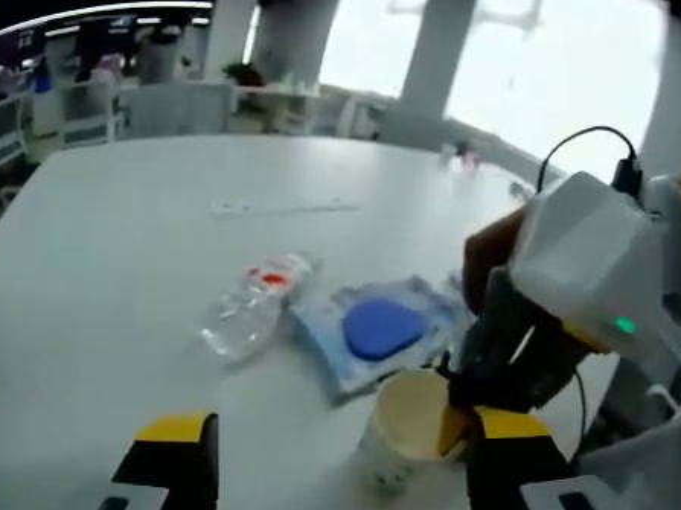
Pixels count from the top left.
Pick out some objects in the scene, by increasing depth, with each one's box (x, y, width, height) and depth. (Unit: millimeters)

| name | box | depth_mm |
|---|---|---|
| white paper cup | [355, 370, 107, 122] | 175 |
| clear plastic bottle | [200, 253, 120, 109] | 284 |
| blue plastic packet | [289, 276, 183, 127] | 344 |
| blue oval object | [343, 298, 85, 63] | 352 |
| white power strip | [210, 196, 151, 23] | 538 |
| white office chair | [125, 82, 107, 57] | 1095 |
| white office chair | [61, 79, 55, 69] | 1599 |
| white office chair | [344, 97, 41, 43] | 2837 |

